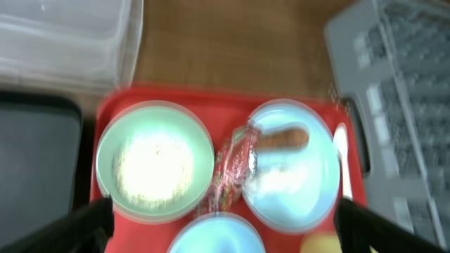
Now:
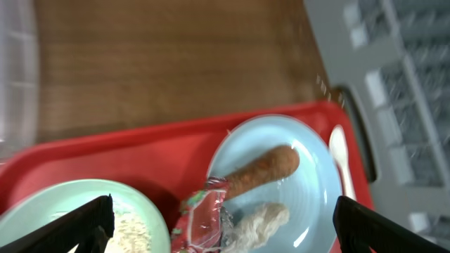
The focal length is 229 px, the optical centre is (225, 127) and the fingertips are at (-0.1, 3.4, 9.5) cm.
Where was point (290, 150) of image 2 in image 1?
[303, 132]
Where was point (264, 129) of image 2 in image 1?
[285, 114]
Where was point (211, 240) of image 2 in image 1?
[241, 169]
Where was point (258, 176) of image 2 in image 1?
[278, 140]
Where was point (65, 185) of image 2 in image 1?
[153, 111]
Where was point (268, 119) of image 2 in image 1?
[290, 107]
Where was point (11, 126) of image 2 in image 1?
[122, 68]
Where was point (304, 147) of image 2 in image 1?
[313, 134]
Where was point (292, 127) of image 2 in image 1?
[307, 118]
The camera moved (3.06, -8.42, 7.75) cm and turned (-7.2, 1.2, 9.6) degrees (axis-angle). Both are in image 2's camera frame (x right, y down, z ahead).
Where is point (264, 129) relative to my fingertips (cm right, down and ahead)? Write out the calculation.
Match in image 1: (285, 114)
Lens distortion: small
With the camera's turn undone = (285, 114) rotated by (7.2, -1.2, -9.6) degrees = (275, 75)
Parallax in y = 75 - 129 = -54 px
Pixels from centre = 75 - 127 = -52 px
Depth = (focal length × move down - pixels from centre × move ahead) / parallax = (229 × (-8.42) - (-52) × 7.75) / (-54) = (-1928.18 - (-403)) / (-54) = -1525.18 / (-54) = 28.2 cm
Right of the camera = (x - centre x) × depth / focal length = (264 - 225) × 28.2 / 229 = 4.8 cm
Down from the camera = (y - centre y) × depth / focal length = (129 - 127) × 28.2 / 229 = 0.2 cm
From the fingertips = (right, down, depth) - fingertips = (4.8, 0.2, 28.2) - (-0.1, 3.4, 9.5) = (4.9, -3.2, 18.7) cm
Would closing now pinch that exact spot? no
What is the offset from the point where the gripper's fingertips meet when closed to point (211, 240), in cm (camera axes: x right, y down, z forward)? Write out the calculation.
Match in image 1: (241, 169)
Lens distortion: small
With the camera's turn undone = (241, 169) rotated by (7.2, -1.2, -9.6) degrees = (240, 137)
Parallax in y = 137 - 240 = -103 px
Pixels from centre = 137 - 127 = 10 px
Depth = (focal length × move down - pixels from centre × move ahead) / parallax = (229 × (-8.42) - 10 × 7.75) / (-103) = (-1928.18 - 77.5) / (-103) = -2005.68 / (-103) = 19.5 cm
Right of the camera = (x - centre x) × depth / focal length = (211 - 225) × 19.5 / 229 = -1.2 cm
Down from the camera = (y - centre y) × depth / focal length = (240 - 127) × 19.5 / 229 = 9.6 cm
From the fingertips = (right, down, depth) - fingertips = (-1.2, 9.6, 19.5) - (-0.1, 3.4, 9.5) = (-1.1, 6.2, 10.0) cm
Would closing now pinch that exact spot? no
